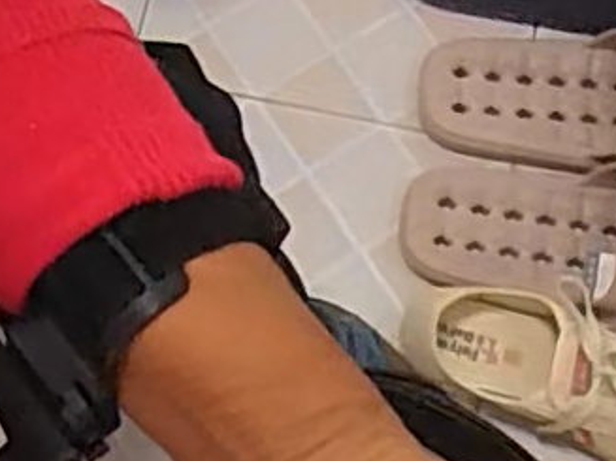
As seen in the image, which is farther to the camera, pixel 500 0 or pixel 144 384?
pixel 500 0

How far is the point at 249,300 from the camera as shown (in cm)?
29.8

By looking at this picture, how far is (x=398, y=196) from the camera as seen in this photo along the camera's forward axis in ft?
2.776

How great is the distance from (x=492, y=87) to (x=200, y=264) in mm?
592

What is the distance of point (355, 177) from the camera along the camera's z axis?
2.814 ft

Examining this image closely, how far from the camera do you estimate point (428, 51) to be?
87.3 centimetres

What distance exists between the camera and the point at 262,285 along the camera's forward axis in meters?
0.301

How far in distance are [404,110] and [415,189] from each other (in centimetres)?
6.8

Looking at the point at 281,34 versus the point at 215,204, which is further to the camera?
the point at 281,34

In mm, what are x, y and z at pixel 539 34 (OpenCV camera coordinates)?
(180, -152, 866)

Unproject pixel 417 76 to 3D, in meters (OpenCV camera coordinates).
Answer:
(0.085, -0.120, 0.872)

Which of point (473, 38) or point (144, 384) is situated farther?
point (473, 38)

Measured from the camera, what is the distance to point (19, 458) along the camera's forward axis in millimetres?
300

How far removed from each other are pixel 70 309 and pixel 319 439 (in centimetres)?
8.0

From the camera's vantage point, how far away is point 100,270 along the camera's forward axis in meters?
0.303

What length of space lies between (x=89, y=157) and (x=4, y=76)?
0.114 ft

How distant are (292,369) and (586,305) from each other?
50.6cm

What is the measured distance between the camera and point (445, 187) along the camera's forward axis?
839 millimetres

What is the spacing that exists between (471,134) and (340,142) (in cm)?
10.2

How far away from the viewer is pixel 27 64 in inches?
12.30

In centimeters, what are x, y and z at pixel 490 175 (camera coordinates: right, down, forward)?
(13.7, -4.1, 84.4)
